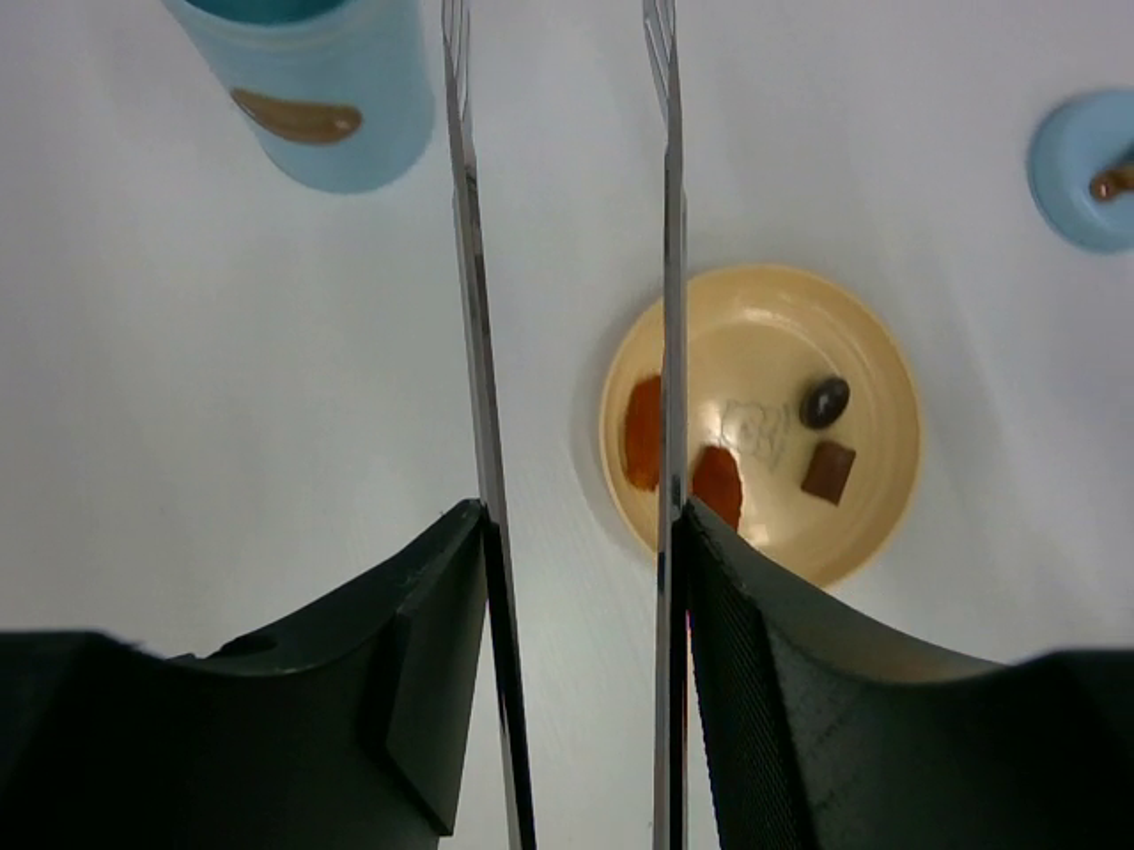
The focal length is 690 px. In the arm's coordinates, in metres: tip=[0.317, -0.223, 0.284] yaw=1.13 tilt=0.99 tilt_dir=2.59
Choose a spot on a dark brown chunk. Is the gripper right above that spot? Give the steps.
Dark brown chunk: pixel (833, 461)
Spot straight below the gripper: (516, 510)
Gap right in the image ≈ 0.188 m
Gap up in the image ≈ 0.028 m
Image right, in the arm's axes = (cos(yaw), sin(yaw)) = (cos(1.13), sin(1.13)) = (0.427, 0.904)
Image up, in the arm's axes = (-sin(yaw), cos(yaw)) = (-0.904, 0.427)
Move = gap right × image right + gap up × image up = 0.188 × (0.427, 0.904) + 0.028 × (-0.904, 0.427) = (0.055, 0.182) m
New position = tip + move = (0.317, -0.223) + (0.055, 0.182) = (0.372, -0.041) m
Length of the move = √(0.055² + 0.182²) = 0.190 m
Lined up (within 0.02 m)? 0.190 ≥ 0.02, so no
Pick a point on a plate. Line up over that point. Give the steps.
Plate: pixel (773, 328)
Spot straight below the gripper: (516, 510)
Gap right in the image ≈ 0.157 m
Gap up in the image ≈ 0.110 m
Image right, in the arm's axes = (cos(yaw), sin(yaw)) = (cos(1.13), sin(1.13)) = (0.427, 0.904)
Image up, in the arm's axes = (-sin(yaw), cos(yaw)) = (-0.904, 0.427)
Move = gap right × image right + gap up × image up = 0.157 × (0.427, 0.904) + 0.110 × (-0.904, 0.427) = (-0.032, 0.189) m
New position = tip + move = (0.317, -0.223) + (-0.032, 0.189) = (0.285, -0.034) m
Length of the move = √((-0.032)² + 0.189²) = 0.192 m
Lined up already (within 0.02 m)? 0.192 ≥ 0.02, so no
